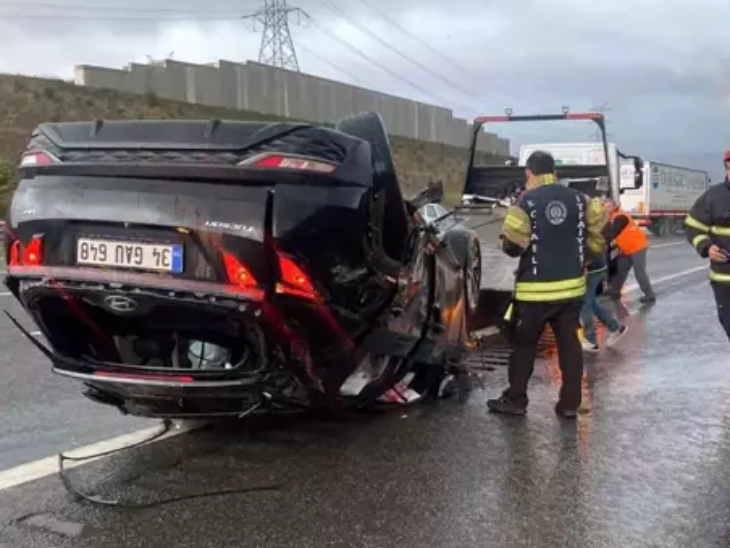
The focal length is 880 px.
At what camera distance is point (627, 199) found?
124 ft

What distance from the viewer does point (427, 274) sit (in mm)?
4973

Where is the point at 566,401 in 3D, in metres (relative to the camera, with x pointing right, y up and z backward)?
(1.26, -0.80, -5.55)

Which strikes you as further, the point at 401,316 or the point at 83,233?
the point at 401,316

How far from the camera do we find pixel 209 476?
4274 millimetres

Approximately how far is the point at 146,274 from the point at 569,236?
9.50ft

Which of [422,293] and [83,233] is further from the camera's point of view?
[422,293]

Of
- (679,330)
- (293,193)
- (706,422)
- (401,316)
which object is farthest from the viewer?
(679,330)

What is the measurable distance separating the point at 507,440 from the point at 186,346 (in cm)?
191

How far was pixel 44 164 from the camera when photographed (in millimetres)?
3937

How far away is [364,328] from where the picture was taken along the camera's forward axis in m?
4.17

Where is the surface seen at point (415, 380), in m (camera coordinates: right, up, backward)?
(0.33, -0.68, -5.65)

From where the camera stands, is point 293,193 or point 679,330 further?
point 679,330

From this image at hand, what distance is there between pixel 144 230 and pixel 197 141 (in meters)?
0.45

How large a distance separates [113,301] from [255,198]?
0.77 meters

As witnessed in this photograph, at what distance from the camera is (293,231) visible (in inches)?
142

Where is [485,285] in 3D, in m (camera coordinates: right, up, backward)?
(1.01, -0.09, -7.39)

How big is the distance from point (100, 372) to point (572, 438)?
267 cm

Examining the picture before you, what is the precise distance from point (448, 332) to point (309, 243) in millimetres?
1995

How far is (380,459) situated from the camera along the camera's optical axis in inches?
181

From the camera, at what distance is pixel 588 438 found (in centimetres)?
508

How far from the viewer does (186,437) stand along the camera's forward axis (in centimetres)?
492

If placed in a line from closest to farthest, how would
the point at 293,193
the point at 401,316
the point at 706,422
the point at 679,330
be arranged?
1. the point at 293,193
2. the point at 401,316
3. the point at 706,422
4. the point at 679,330
